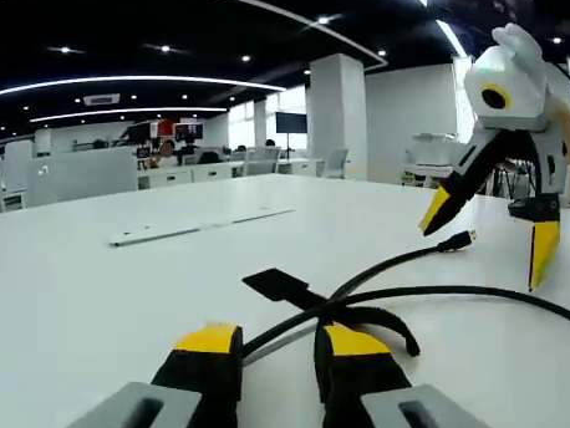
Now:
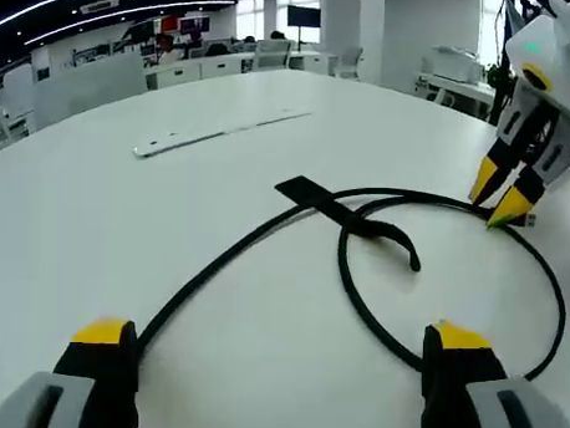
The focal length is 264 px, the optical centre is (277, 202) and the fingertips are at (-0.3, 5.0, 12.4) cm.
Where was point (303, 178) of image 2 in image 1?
[275, 271]
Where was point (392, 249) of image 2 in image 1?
[382, 336]
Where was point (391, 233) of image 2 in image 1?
[377, 318]
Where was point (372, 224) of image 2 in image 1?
[353, 310]
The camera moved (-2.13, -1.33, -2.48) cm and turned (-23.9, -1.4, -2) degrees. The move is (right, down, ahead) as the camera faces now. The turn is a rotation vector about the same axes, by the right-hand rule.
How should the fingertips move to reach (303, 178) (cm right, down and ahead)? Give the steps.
Match in image 1: (275, 271)
Lens distortion: small
With the camera's turn undone = (275, 271) rotated by (23.9, 1.4, 2) degrees = (281, 159)
Disparity in x = 281 - 303 = -22 px
Pixels from centre = 281 - 277 = 4 px
Depth = (focal length * move right - pixels from centre * move ahead) / disparity = (264 * (-2.13) - 4 * (-2.48)) / (-22) = (-562.32 - (-9.92)) / (-22) = -552.4 / (-22) = 25.1 cm
Right of the camera = (x - centre x) * depth / focal length = (303 - 277) * 25.1 / 264 = 2.5 cm
Down from the camera = (y - centre y) * depth / focal length = (178 - 202) * 25.1 / 264 = -2.3 cm
Offset = (right, down, depth) - fingertips = (2.5, -2.3, 25.1) - (-0.3, 5.0, 12.4) = (2.8, -7.3, 12.7) cm
Between the fingers? no
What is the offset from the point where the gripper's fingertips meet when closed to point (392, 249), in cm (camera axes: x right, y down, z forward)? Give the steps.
Match in image 1: (382, 336)
Lens distortion: too large to triangulate
Estimated depth ~ 17.2 cm
Right of the camera ~ 8.2 cm
Down from the camera ~ 3.3 cm
Offset = (right, down, depth) - fingertips = (8.2, 3.3, 17.2) - (-0.3, 5.0, 12.4) = (8.5, -1.7, 4.8) cm
Between the fingers? no
